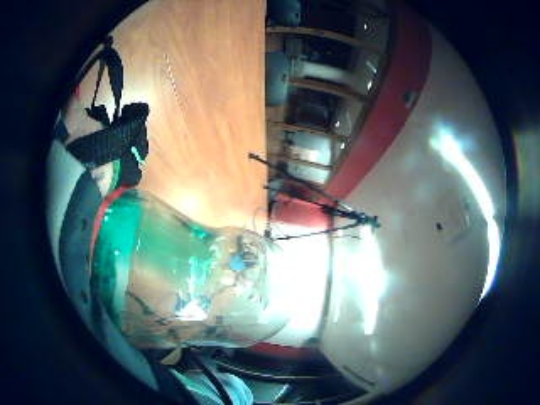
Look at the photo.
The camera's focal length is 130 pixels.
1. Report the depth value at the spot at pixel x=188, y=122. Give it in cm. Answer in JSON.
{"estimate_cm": 25.2}
